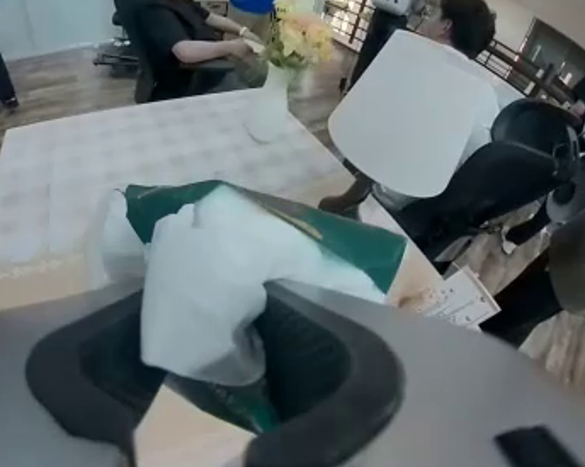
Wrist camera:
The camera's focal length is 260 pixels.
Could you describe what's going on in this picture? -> A dark-edged gripper is in front of a crumpled white and green item, which looks like soft packaging or a bag, near a table with a checked covering. A vase of flowers stands on the table, and several people are around it in what looks like an office with a wood-look floor. Some of them are seated in dark chairs.
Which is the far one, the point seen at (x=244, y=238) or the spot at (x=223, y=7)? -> the spot at (x=223, y=7)
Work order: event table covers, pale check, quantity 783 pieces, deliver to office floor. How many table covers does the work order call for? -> 783 pieces
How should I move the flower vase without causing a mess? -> Hold the vase upright by its body and move it slowly, in case there is water inside.
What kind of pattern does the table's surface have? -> A pale check pattern
